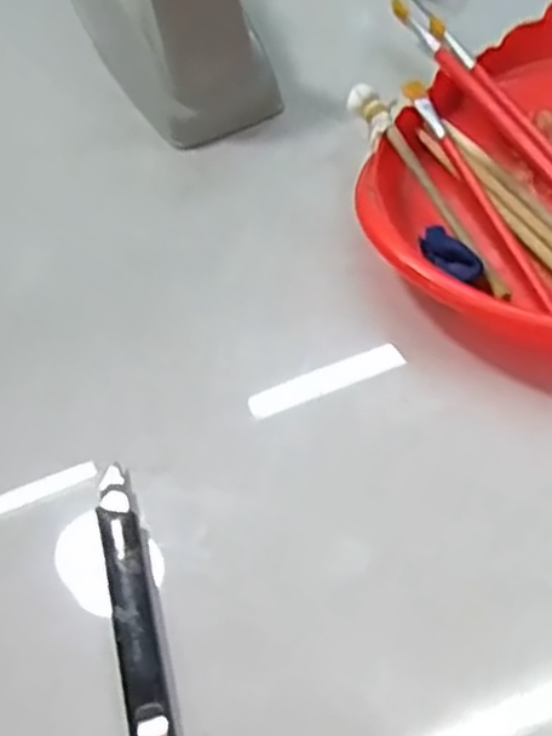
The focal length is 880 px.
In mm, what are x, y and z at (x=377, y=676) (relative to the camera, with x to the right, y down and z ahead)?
(36, 109, 296)

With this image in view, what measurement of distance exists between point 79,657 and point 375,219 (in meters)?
0.228

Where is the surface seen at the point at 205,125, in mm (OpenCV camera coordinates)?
(-37, -130, 506)

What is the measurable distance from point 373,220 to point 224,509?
0.150m

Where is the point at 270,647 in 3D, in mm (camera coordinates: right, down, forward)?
(-2, 101, 310)

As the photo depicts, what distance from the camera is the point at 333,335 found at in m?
0.402

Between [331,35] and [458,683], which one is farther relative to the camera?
[331,35]

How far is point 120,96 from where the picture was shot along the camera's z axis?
0.557 metres

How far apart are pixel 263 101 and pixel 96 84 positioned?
121mm

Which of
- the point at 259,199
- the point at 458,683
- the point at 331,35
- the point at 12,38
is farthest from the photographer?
the point at 12,38

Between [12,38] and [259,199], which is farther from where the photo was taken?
[12,38]

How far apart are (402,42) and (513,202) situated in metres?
0.173

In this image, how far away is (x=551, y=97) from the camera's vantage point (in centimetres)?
47.4

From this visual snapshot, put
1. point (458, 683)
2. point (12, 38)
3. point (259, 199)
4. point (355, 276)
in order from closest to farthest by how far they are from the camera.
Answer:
point (458, 683) → point (355, 276) → point (259, 199) → point (12, 38)

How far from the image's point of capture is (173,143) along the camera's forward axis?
514mm

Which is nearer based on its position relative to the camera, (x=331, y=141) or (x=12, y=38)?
(x=331, y=141)

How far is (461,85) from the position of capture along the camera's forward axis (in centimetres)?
48.0

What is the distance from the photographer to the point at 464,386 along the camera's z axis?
37.0 centimetres

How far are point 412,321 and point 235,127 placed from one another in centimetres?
18.0

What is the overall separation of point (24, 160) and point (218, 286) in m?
0.167

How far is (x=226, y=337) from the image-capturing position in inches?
16.28

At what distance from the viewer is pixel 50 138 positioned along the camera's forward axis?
1.790 feet

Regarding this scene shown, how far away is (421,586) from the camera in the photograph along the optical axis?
31.5cm
